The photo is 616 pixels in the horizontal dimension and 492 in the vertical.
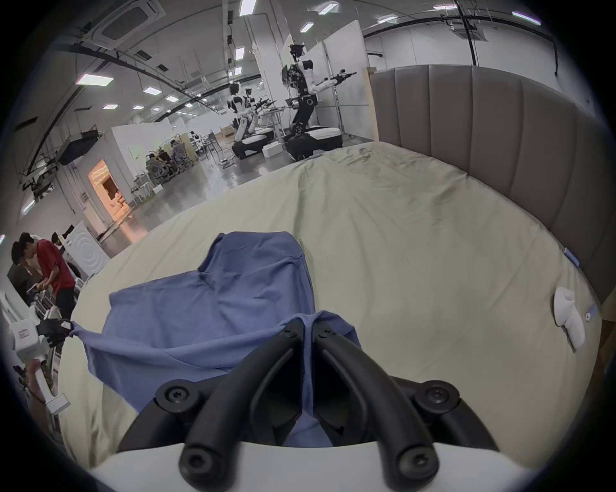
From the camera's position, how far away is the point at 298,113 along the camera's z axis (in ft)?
6.007

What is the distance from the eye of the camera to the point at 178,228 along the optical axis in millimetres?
550

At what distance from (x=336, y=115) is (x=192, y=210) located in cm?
306.1

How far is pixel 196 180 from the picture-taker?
3238 mm

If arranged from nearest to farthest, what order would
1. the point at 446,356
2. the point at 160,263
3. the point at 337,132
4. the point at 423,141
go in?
the point at 446,356 < the point at 160,263 < the point at 423,141 < the point at 337,132

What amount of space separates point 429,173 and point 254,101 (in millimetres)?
4275

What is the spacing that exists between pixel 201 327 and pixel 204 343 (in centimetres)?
5.7

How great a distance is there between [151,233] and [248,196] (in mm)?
505

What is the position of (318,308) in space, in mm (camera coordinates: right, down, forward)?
(14, 82, 230)

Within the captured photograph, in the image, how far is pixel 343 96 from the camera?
2.150 meters

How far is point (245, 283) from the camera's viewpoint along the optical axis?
0.270 m

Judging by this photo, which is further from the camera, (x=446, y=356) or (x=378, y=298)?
(x=378, y=298)

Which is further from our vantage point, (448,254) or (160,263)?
(160,263)

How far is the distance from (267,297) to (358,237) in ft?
0.593

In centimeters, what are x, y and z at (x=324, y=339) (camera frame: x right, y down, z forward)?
(0.8, 4.5, 8.0)

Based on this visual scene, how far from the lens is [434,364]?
14.0 cm

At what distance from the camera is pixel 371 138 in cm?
217.7

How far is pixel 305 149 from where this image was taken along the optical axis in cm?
193.7

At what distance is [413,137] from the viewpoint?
0.538 metres

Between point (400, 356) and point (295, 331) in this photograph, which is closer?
point (295, 331)

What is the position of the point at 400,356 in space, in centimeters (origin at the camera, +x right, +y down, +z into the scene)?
(10.3, 12.2, 16.1)

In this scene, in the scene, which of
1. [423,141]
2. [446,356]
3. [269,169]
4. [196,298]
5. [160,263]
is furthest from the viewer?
[269,169]

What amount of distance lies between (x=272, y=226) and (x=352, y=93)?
107.54 inches
